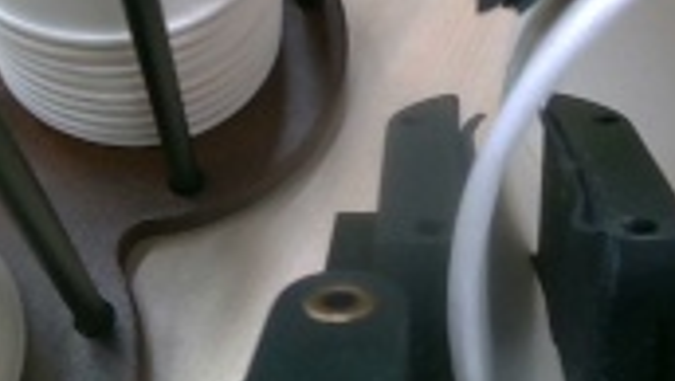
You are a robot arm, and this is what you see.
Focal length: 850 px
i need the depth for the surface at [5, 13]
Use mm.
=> 173 mm.
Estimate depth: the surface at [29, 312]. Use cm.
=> 19.6 cm.
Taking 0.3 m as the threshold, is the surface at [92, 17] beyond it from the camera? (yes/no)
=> No.
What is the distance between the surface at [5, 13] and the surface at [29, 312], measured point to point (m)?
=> 0.065 m.
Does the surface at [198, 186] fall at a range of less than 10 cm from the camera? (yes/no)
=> No.
